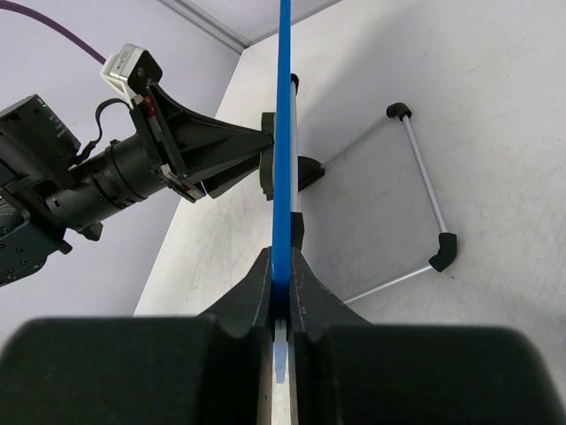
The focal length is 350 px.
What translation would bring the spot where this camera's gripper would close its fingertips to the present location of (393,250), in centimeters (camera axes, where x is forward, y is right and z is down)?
(11.0, 8.4, 0.7)

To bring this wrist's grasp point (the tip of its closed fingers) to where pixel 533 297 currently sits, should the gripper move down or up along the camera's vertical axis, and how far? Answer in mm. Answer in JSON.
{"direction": "down", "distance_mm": 25}

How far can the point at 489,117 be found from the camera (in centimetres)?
23.4

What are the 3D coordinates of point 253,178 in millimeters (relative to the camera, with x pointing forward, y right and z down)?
(496, -44, -56)

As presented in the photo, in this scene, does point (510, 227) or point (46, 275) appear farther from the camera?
point (46, 275)

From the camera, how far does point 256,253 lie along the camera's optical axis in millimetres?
422

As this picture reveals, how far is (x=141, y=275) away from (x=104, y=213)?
53.0 cm

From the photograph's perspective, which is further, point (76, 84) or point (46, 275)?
point (46, 275)

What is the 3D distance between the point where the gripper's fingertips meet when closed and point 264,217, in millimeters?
285

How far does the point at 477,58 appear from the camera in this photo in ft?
0.85

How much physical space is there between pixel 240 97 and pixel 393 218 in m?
0.49

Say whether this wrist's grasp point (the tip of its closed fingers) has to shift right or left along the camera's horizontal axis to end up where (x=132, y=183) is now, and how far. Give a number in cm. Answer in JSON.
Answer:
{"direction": "left", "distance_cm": 13.6}

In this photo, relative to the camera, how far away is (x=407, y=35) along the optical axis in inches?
13.07

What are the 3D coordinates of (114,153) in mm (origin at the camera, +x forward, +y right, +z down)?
(306, -151, -57)

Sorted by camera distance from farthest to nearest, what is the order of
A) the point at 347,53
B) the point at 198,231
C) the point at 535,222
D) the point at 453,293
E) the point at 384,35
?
the point at 198,231 > the point at 347,53 > the point at 384,35 > the point at 453,293 > the point at 535,222

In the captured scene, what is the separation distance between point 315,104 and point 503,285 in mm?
308

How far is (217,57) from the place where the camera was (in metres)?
0.78

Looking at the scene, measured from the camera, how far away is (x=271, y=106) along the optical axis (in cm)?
53.1

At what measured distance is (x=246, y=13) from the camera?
654mm

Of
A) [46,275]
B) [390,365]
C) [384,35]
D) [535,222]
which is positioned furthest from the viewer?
[46,275]

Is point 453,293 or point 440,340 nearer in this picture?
point 440,340

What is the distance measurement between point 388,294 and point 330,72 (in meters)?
0.29

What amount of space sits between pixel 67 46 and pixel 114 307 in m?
0.55

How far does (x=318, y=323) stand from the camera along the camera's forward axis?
0.239ft

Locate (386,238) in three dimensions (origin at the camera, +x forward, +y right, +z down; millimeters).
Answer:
(270, 80, 17)

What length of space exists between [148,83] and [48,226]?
0.17 m

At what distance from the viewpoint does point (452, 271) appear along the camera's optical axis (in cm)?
21.9
